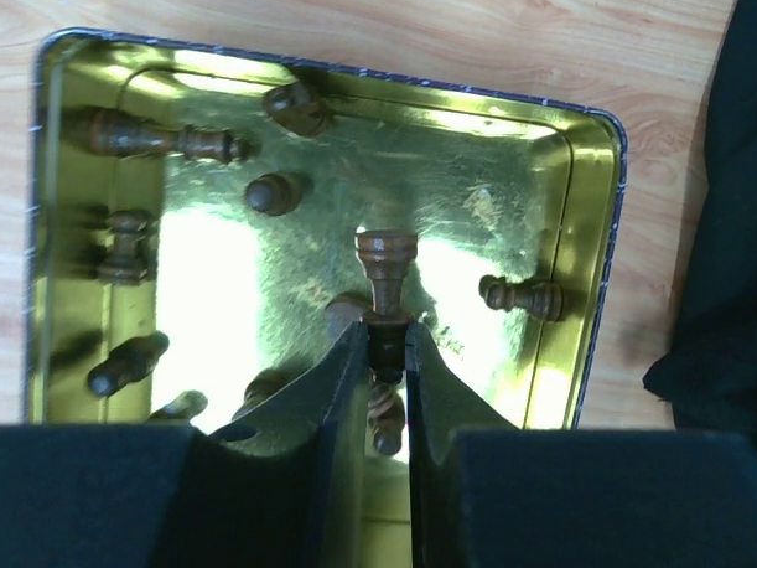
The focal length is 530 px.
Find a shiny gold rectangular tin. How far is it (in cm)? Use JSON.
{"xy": [463, 164], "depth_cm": 20.3}
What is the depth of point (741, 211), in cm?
19.5
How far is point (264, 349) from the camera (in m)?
0.213
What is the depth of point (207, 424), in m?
0.218
